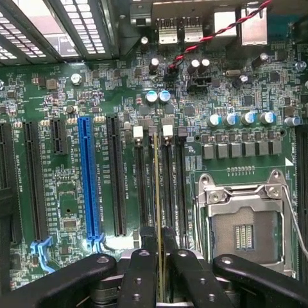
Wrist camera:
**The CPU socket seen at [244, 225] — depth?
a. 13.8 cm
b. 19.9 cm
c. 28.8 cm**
b. 19.9 cm

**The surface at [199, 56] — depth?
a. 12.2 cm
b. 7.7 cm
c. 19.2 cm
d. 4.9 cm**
c. 19.2 cm

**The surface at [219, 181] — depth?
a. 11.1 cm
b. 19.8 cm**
b. 19.8 cm

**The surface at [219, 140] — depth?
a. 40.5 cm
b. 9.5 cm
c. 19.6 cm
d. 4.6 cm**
c. 19.6 cm

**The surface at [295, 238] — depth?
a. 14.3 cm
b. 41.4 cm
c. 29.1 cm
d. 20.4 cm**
d. 20.4 cm

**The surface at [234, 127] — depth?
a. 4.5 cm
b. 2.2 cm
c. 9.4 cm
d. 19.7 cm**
d. 19.7 cm

